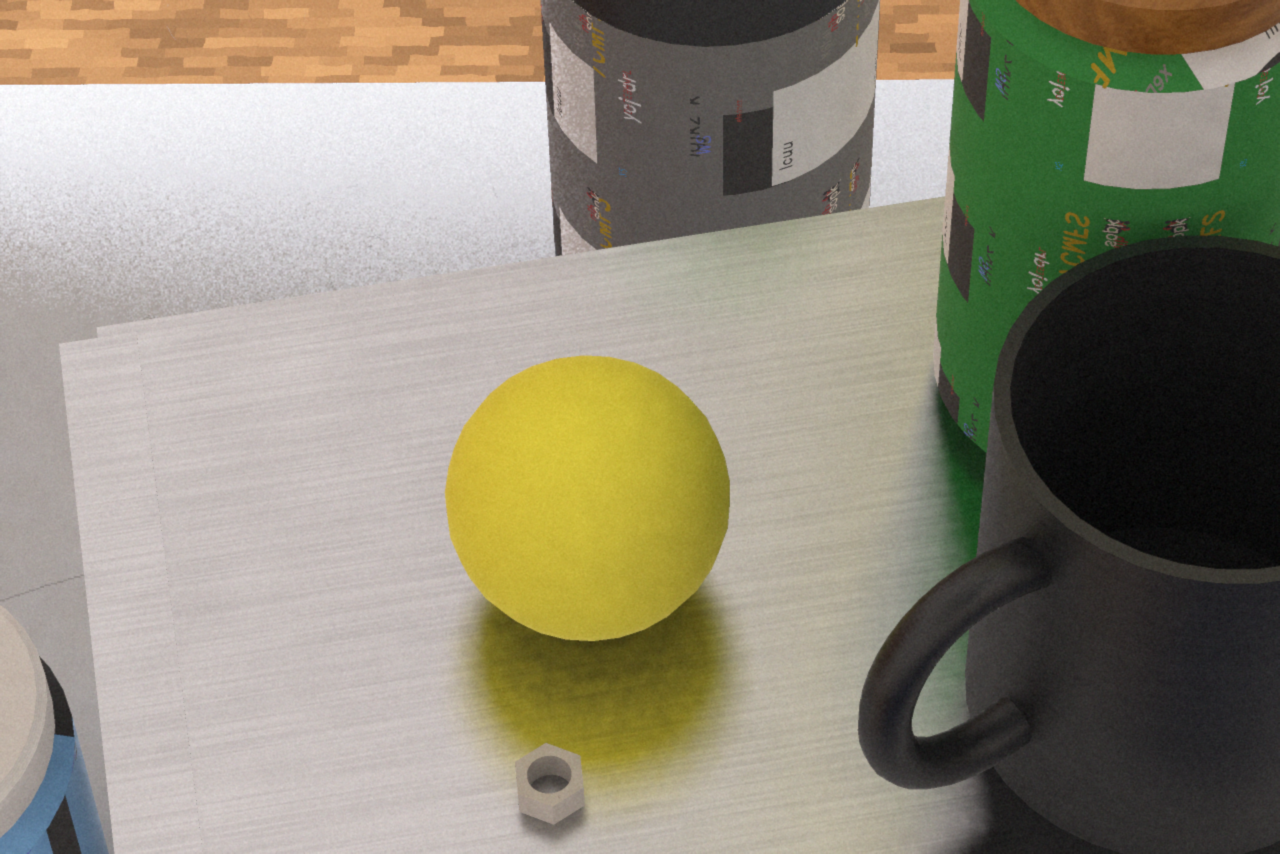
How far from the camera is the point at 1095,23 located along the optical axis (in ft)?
1.982

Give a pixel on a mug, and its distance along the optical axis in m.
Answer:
[1090,621], 0.603 m

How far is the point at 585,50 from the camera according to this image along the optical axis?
85.2 cm

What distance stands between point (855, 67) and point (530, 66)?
1.133 metres

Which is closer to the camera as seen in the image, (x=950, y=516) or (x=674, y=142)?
(x=950, y=516)

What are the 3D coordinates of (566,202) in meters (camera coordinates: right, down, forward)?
(-0.020, -0.060, 0.910)

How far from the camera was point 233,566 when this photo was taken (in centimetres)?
70.0

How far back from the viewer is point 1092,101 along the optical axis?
615 millimetres

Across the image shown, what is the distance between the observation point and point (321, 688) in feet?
2.234

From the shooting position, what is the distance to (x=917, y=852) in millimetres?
654

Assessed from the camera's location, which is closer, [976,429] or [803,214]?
[976,429]

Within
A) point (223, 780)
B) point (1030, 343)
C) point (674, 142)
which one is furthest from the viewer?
point (674, 142)

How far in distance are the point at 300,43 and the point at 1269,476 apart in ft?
4.552

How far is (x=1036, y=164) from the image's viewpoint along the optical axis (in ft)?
2.083

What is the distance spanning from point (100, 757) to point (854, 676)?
282 mm

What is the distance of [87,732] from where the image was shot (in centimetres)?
89.5

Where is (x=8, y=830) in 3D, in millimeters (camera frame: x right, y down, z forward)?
(-136, 87, 732)

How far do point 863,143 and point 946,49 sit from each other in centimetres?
110.8
